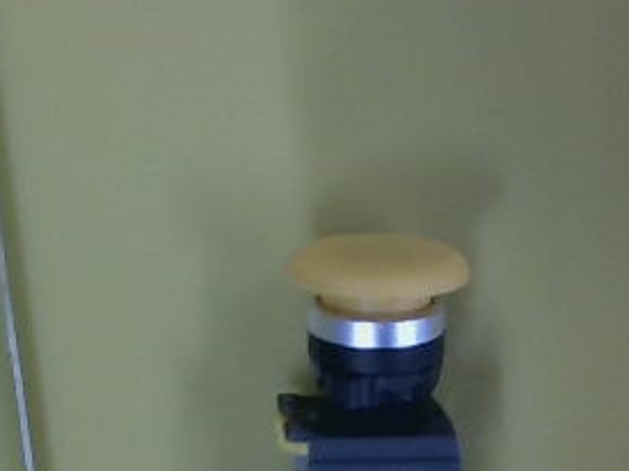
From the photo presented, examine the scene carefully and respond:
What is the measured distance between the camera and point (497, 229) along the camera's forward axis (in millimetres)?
258

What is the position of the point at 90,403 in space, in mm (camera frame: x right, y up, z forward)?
(-54, -41, 254)

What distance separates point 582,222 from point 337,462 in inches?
3.41

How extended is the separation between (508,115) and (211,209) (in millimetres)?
73

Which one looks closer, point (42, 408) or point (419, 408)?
point (419, 408)

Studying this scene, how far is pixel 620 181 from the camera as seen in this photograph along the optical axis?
260 millimetres

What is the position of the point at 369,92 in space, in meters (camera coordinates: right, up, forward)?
(0.013, 0.033, 0.250)

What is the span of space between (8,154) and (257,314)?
0.070m

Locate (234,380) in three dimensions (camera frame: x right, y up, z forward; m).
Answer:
(-0.019, -0.035, 0.257)

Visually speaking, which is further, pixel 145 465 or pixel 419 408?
pixel 145 465

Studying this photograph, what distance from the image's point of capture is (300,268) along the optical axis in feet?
0.771

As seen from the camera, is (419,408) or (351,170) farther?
(351,170)

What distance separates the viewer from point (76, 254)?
9.76 inches

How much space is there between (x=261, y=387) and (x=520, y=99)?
91mm

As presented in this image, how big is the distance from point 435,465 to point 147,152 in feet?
0.314

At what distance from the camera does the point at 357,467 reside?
0.219 m

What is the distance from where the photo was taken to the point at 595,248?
261mm

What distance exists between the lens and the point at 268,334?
0.256 m

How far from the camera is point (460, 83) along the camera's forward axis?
0.827 feet

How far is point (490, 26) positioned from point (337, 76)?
0.037 m

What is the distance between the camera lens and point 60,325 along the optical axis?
0.250 meters
